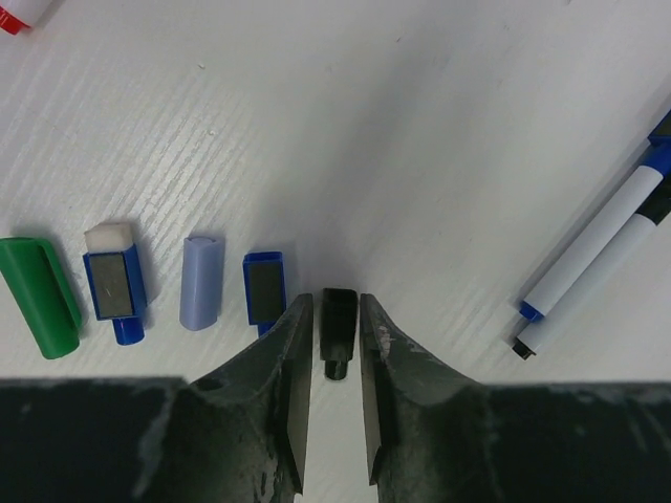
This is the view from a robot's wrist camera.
Q: When the wrist drifts left in the image from above the white barrel near (640, 227), is it going toward or away from the blue cap near (203, 252)?
A: toward
Q: Sweeping your gaze from the left side of the picture, which of the blue cap near (203, 252) or the white barrel near (640, 227) would you notice later?
A: the white barrel
